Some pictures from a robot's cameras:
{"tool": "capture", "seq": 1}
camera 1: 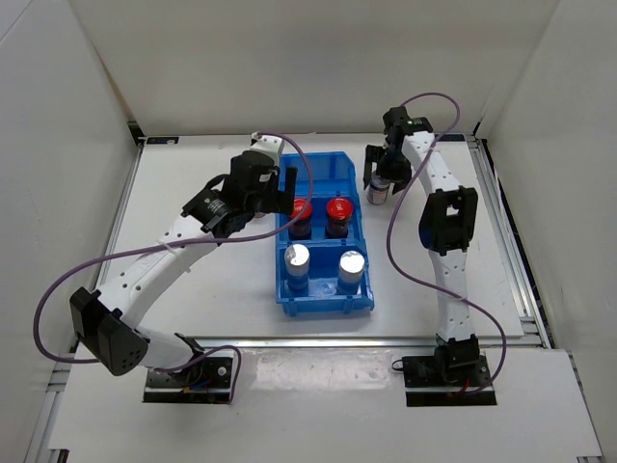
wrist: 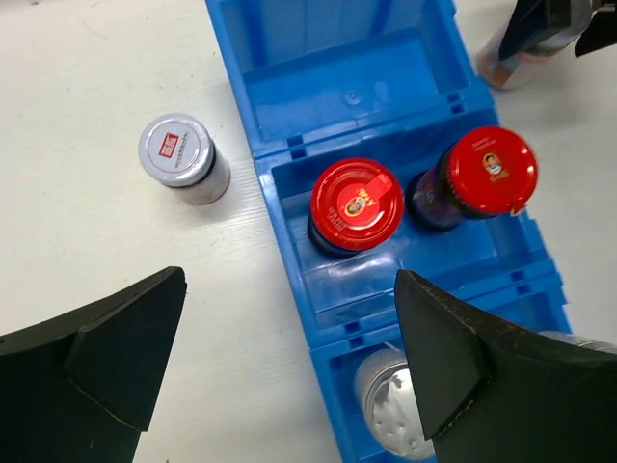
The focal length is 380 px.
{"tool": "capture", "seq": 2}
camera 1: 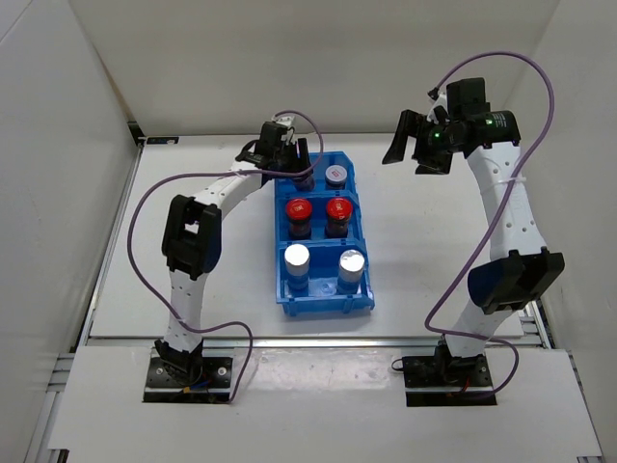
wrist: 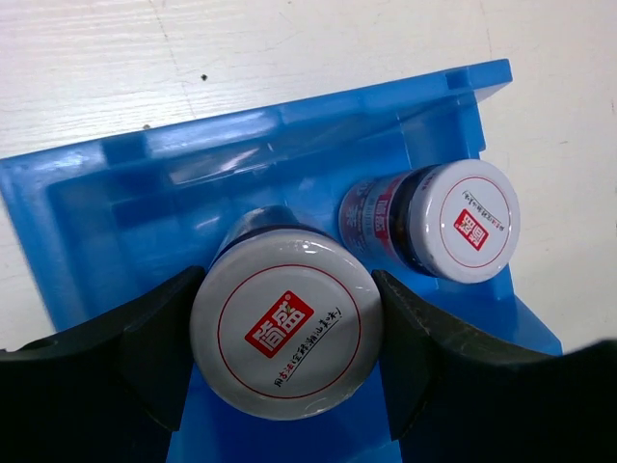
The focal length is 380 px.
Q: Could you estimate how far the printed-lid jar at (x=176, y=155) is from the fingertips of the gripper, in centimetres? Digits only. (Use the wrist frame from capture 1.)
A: 21.1
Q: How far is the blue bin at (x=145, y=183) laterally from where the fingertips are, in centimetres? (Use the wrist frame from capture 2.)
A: left: 8.5
